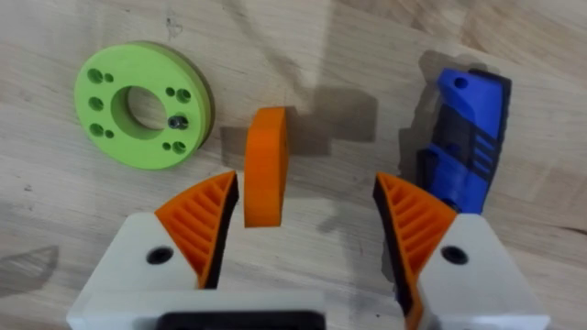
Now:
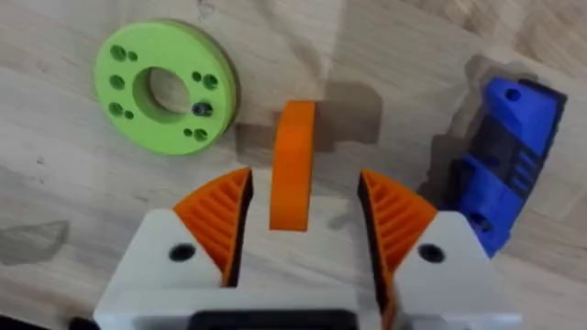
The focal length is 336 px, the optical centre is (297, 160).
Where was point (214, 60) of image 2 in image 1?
[185, 75]
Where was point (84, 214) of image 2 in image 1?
[74, 238]
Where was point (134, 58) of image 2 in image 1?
[110, 79]
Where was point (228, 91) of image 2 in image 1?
[201, 103]
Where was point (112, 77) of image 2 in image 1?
[91, 99]
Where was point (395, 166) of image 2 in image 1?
[368, 162]
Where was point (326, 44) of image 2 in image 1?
[288, 52]
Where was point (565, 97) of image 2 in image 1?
[510, 82]
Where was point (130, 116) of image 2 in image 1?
[111, 136]
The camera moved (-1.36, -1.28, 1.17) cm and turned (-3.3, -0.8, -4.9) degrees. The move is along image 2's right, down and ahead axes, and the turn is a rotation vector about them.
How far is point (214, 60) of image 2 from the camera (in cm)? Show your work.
In image 1: (185, 75)
Lens distortion: small
Without the rotation = (185, 75) rotated by (3.3, 0.8, 4.9) degrees = (197, 45)
Shift in x = 197 - 214 = -17 px
Pixels from centre = 197 - 297 = -100 px
Depth = (focal length · move right - pixels from centre · move ahead) / shift = (336 · (-1.36) - (-100) · 1.17) / (-17) = (-456.96 - (-117)) / (-17) = -339.96 / (-17) = 20.0 cm
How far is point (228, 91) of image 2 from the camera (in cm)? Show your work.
In image 1: (201, 103)
Lens distortion: small
Without the rotation = (201, 103) rotated by (3.3, 0.8, 4.9) degrees = (211, 75)
Shift in x = 211 - 228 = -17 px
Pixels from centre = 211 - 297 = -86 px
Depth = (focal length · move right - pixels from centre · move ahead) / shift = (336 · (-1.36) - (-86) · 1.17) / (-17) = (-456.96 - (-100.62)) / (-17) = -356.34 / (-17) = 21.0 cm
